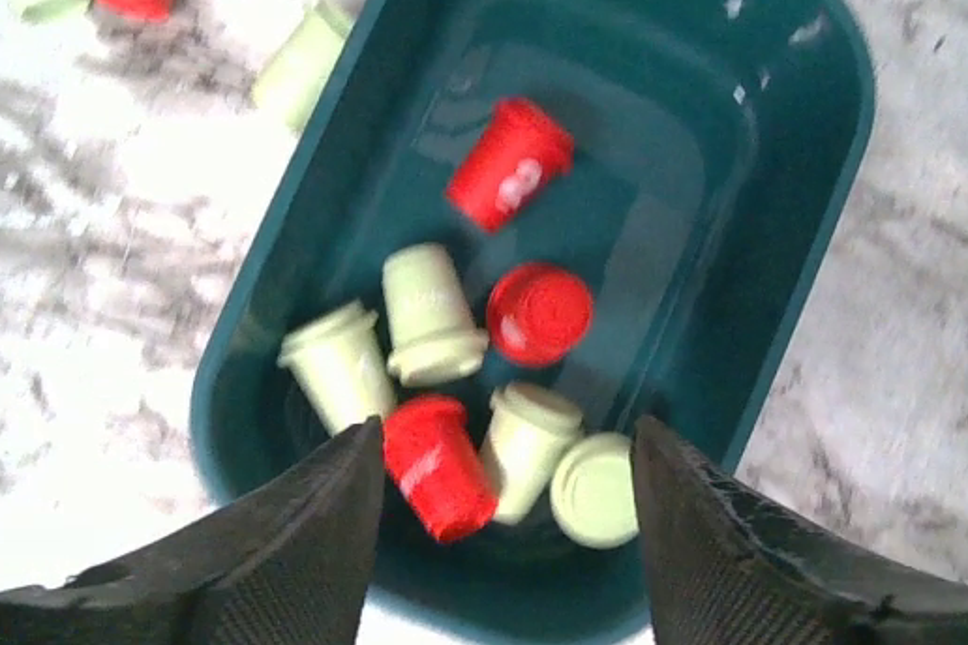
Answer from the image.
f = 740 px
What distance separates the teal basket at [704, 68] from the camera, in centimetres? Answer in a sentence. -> I'd estimate 29.5 cm.
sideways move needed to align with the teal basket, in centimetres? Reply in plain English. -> 8.0 cm to the right to line up with the teal basket.
